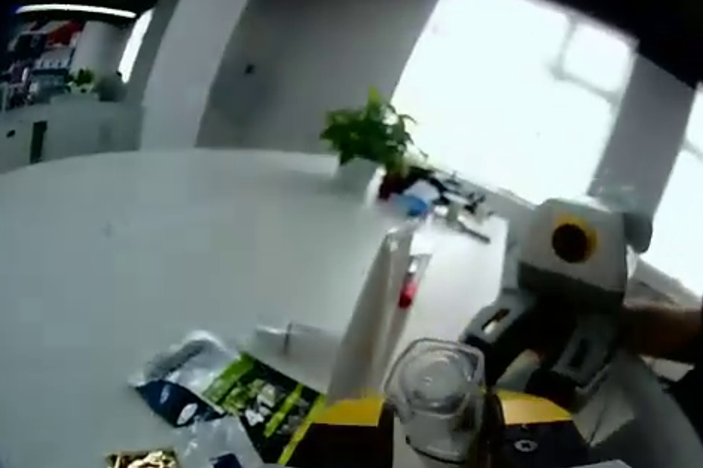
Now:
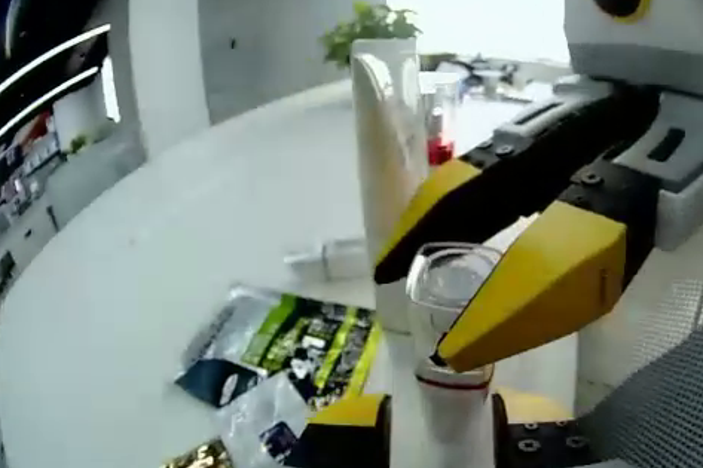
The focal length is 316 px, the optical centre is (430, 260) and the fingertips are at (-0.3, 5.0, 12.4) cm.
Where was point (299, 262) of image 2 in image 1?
[266, 331]
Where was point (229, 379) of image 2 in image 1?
[188, 406]
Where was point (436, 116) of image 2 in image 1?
[411, 272]
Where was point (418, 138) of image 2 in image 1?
[398, 286]
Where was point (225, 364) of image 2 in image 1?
[186, 392]
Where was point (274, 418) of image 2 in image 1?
[225, 449]
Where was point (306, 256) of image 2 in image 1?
[274, 329]
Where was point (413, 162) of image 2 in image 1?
[391, 303]
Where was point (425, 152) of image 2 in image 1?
[399, 296]
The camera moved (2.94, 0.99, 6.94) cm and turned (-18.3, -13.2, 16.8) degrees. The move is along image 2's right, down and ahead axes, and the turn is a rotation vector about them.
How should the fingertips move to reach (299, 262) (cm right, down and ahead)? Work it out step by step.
Match in image 1: (266, 331)
Lens distortion: too large to triangulate
Estimated depth ≈ 25.1 cm
Right of the camera ≈ -11.1 cm
Down from the camera ≈ 0.2 cm
Offset = (right, down, depth) − fingertips = (-11.1, 0.2, 25.1) − (-0.3, 5.0, 12.4) = (-10.8, -4.8, 12.7) cm
Between the fingers? no
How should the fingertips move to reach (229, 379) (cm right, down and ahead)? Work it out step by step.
Match in image 1: (188, 406)
Lens distortion: too large to triangulate
Estimated depth ≈ 18.0 cm
Right of the camera ≈ -14.3 cm
Down from the camera ≈ 8.5 cm
Offset = (right, down, depth) − fingertips = (-14.3, 8.5, 18.0) − (-0.3, 5.0, 12.4) = (-14.0, 3.5, 5.6) cm
Between the fingers? no
